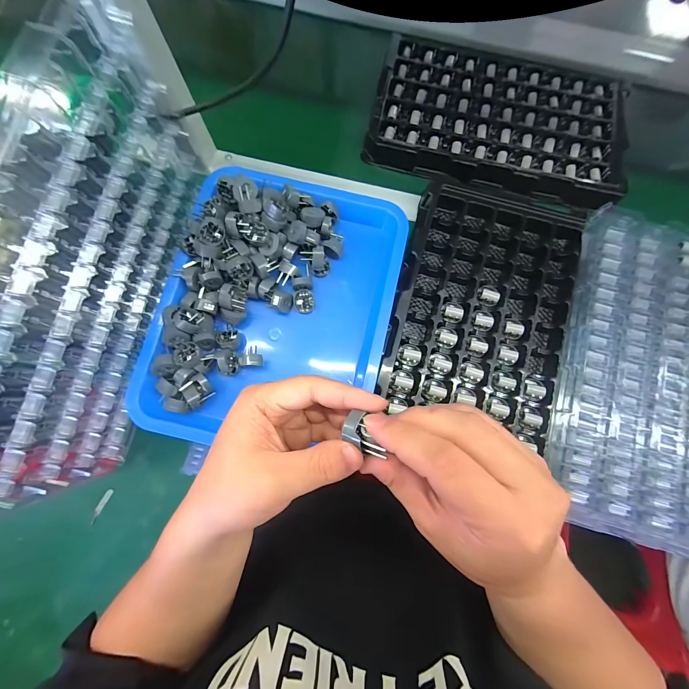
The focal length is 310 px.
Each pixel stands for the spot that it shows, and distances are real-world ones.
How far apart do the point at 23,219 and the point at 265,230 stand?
20.8 cm

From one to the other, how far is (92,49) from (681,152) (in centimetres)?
171.0

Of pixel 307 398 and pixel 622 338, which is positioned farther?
pixel 622 338

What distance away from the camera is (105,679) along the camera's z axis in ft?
0.749

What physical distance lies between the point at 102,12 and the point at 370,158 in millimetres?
309

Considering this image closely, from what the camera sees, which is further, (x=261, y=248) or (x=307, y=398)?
(x=261, y=248)

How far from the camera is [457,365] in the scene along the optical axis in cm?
36.5

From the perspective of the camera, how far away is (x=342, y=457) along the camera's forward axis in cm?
18.3

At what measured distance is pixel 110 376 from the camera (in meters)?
0.322

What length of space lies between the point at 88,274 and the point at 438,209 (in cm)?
39.3

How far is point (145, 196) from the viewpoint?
0.306 meters

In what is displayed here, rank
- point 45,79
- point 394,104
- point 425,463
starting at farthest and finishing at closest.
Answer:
point 394,104 → point 45,79 → point 425,463

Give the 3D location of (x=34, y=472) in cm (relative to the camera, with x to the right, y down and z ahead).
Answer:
(-25.3, 10.4, 26.1)

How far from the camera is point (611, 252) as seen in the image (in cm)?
37.7

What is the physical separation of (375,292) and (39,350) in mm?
315

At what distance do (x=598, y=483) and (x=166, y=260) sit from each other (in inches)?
21.19

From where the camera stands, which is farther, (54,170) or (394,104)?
(394,104)

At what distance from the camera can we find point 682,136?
1.090 metres

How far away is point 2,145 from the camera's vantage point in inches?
7.04

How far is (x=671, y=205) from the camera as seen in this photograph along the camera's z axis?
1169mm

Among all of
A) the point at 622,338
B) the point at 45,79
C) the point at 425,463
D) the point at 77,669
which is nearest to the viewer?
the point at 425,463

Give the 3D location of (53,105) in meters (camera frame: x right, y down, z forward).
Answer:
(-0.185, -0.152, 0.201)

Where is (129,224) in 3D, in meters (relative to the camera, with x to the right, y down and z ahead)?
(-0.202, -0.113, 0.297)
